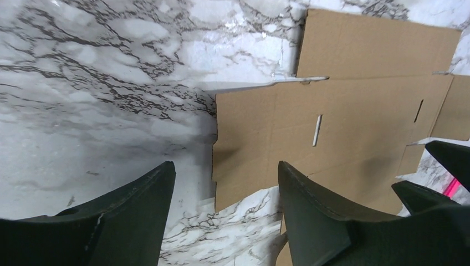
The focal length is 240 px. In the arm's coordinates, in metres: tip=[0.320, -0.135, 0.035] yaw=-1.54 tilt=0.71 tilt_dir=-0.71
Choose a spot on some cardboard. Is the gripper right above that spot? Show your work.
Cardboard: at (340, 126)
Spot straight below the gripper: (215, 157)
Offset right in the image ≈ 0.132 m
Offset up in the image ≈ -0.001 m
Image right, in the arm's axes = (cos(yaw), sin(yaw)) = (cos(-1.54), sin(-1.54)) = (0.031, -1.000)
Image up, in the arm's axes = (-sin(yaw), cos(yaw)) = (1.000, 0.031)
Move = offset right · image right + offset up · image up = 0.132 · (0.031, -1.000) + (-0.001) · (1.000, 0.031) = (0.003, -0.132) m
New position = tip + move = (0.320, -0.135) + (0.003, -0.132) = (0.323, -0.267) m
Distance to move = √(0.003² + (-0.132)²) = 0.132 m
Lined up (within 0.02 m)? 0.132 ≥ 0.02, so no
